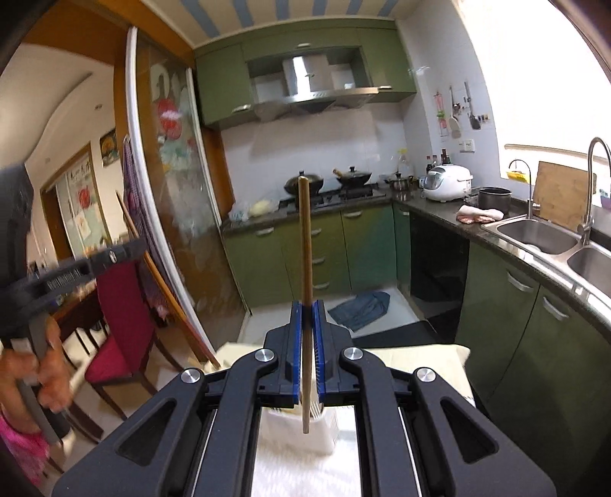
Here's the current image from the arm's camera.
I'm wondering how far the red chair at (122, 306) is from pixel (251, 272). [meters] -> 1.047
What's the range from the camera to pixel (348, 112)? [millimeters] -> 1873
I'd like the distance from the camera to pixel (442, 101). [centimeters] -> 128.2
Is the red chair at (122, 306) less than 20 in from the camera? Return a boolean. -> false
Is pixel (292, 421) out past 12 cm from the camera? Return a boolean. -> true
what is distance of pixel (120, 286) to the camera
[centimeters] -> 90.0
